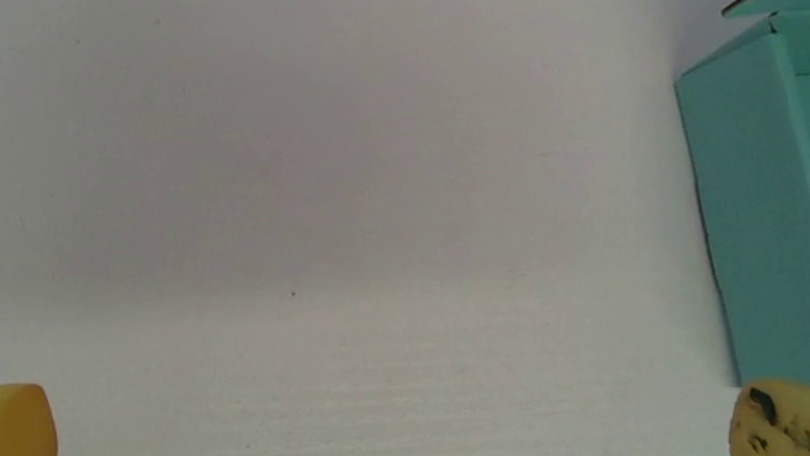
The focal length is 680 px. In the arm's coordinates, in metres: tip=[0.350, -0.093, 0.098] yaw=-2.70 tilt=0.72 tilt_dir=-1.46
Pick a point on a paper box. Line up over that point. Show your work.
Paper box: at (803, 202)
Where the gripper would land: (303, 369)
Gap right in the image ≈ 0.122 m
Gap up in the image ≈ 0.042 m
Image right, in the arm's axes = (cos(yaw), sin(yaw)) = (cos(-2.70), sin(-2.70)) = (-0.904, -0.427)
Image up, in the arm's axes = (-sin(yaw), cos(yaw)) = (0.427, -0.904)
Move = gap right × image right + gap up × image up = 0.122 × (-0.904, -0.427) + 0.042 × (0.427, -0.904) = (-0.092, -0.090) m
Goal = tip + move = (0.350, -0.093) + (-0.092, -0.090) = (0.258, -0.183) m
Distance to move = √((-0.092)² + (-0.090)²) = 0.129 m
Lined up before moving (within 0.02 m)? 0.129 ≥ 0.02, so no
